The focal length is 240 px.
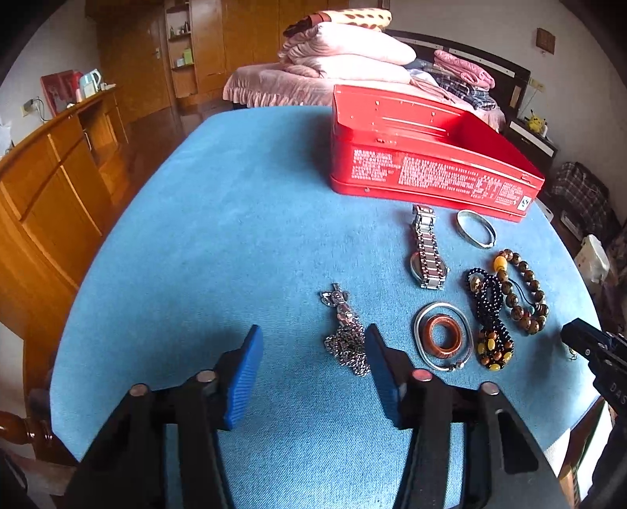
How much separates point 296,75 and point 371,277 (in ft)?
4.18

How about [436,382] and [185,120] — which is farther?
[185,120]

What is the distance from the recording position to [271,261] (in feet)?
0.56

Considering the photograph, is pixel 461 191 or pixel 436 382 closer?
pixel 436 382

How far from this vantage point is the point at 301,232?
0.623ft

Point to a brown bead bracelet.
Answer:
[529,278]

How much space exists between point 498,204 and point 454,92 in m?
1.72

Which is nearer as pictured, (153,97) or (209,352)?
(209,352)

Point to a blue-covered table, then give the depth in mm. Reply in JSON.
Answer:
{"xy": [234, 215], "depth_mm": 203}

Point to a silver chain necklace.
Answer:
(345, 333)

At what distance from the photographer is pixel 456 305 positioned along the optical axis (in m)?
0.15

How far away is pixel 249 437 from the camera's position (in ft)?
0.31

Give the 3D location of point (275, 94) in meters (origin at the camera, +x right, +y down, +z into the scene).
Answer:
(-0.217, -0.929, 1.161)

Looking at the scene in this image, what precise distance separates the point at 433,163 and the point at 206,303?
214 mm

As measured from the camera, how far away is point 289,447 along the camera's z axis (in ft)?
0.31

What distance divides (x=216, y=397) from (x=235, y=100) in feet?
7.25

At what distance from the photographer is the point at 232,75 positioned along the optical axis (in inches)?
67.17

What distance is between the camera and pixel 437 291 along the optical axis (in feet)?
0.51

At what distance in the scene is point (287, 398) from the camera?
0.11 meters

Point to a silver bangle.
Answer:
(475,229)

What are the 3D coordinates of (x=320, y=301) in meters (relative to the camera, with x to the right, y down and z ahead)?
(0.005, 0.030, 0.151)

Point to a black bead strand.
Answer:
(490, 306)

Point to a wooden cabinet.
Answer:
(58, 188)
